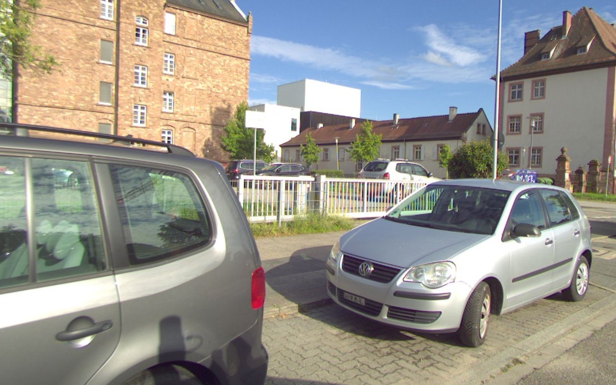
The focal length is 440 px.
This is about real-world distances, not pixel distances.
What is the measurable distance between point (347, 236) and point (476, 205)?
2806 millimetres

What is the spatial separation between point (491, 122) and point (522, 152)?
864cm

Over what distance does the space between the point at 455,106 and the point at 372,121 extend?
14.5 meters

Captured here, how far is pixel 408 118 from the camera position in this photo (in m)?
60.3

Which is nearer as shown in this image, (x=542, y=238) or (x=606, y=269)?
(x=542, y=238)

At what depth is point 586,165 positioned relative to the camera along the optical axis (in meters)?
40.6

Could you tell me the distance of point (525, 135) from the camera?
44828 millimetres

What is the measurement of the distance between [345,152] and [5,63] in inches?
2350

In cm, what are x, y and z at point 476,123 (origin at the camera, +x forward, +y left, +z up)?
(5098, -1969, 777)

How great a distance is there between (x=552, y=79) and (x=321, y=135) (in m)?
36.9

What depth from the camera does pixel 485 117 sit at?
2047 inches

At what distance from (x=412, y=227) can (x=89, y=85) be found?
4267 cm

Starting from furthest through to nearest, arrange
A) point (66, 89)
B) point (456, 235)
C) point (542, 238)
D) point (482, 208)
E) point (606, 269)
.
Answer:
point (66, 89) → point (606, 269) → point (482, 208) → point (542, 238) → point (456, 235)

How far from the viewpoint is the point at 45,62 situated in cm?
688

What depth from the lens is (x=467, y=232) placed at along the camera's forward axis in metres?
4.19

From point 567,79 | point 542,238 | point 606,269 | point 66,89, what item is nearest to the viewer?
point 542,238

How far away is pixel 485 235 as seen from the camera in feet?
13.6

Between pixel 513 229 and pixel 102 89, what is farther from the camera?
pixel 102 89

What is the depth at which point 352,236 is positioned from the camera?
4579mm

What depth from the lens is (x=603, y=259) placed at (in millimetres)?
7921

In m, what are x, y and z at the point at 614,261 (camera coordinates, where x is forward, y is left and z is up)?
(7.91, -5.50, -1.19)

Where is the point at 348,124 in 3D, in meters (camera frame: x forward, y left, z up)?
(69.92, -6.48, 10.50)

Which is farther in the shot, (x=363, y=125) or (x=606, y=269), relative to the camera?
(x=363, y=125)
